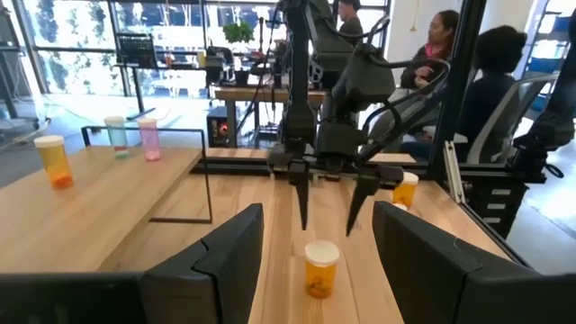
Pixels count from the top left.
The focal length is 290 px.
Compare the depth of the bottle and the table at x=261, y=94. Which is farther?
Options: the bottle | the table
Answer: the table
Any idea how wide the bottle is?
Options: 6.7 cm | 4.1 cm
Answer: 4.1 cm
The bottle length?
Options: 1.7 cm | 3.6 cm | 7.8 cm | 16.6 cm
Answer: 7.8 cm
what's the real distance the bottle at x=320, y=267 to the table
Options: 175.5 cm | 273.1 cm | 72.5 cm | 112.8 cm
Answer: 175.5 cm
